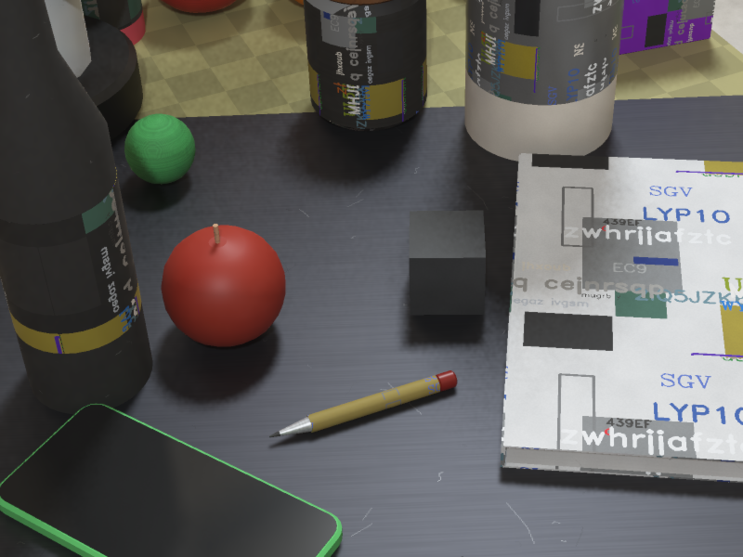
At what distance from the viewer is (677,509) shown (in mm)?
594

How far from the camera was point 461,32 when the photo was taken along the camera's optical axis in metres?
0.90

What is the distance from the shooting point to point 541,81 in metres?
0.75

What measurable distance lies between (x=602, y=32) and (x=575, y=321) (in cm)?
17.5

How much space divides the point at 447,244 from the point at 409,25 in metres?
0.16

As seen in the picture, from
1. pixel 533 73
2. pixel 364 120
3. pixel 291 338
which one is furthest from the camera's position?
pixel 364 120

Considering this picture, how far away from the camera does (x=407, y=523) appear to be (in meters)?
0.59

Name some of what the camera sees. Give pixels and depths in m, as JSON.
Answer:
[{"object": "pen", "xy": [371, 404], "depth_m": 0.638}, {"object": "ball", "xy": [160, 148], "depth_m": 0.758}]

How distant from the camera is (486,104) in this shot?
2.561ft

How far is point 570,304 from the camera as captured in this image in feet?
2.21

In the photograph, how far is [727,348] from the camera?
2.126 ft

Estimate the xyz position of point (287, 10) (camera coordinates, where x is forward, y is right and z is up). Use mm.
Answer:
(932, -57, 182)

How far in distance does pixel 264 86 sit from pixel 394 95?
0.10m

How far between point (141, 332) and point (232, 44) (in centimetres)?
31.1

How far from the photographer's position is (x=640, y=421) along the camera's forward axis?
614mm

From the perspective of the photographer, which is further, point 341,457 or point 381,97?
point 381,97

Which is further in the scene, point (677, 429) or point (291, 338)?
point (291, 338)

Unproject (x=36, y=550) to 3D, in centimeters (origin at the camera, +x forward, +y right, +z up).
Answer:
(58.9, -14.4, -11.7)
